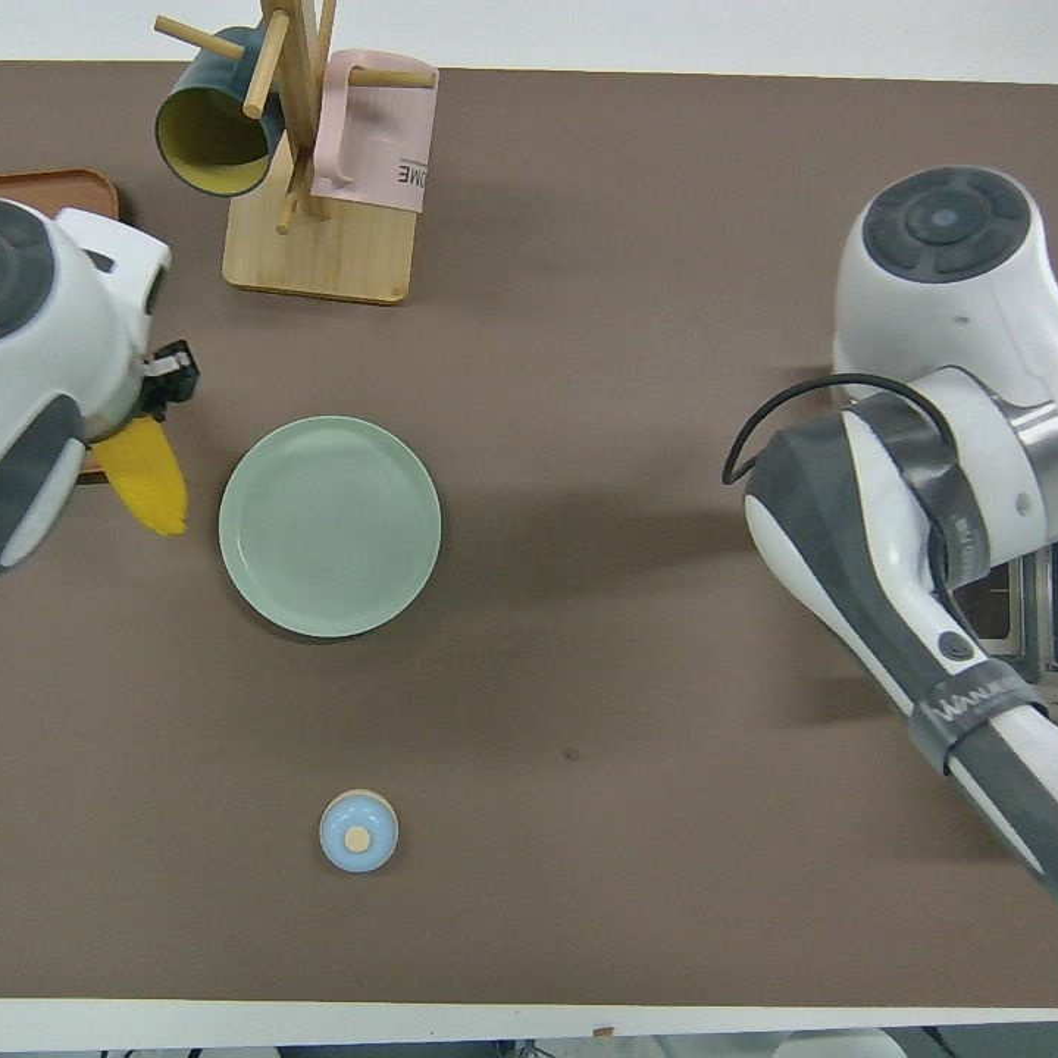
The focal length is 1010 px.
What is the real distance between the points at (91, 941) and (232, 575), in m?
0.32
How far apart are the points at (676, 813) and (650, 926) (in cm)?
9.3
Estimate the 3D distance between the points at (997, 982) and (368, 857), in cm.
52.2
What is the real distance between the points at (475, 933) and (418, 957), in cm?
5.0
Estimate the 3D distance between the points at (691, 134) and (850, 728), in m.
0.53
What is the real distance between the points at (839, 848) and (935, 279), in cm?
55.5
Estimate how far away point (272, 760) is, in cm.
84.1
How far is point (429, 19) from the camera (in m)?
0.89
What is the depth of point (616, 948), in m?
0.82
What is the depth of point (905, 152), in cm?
88.3
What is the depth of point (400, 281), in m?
0.86
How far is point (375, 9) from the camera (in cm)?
89.1
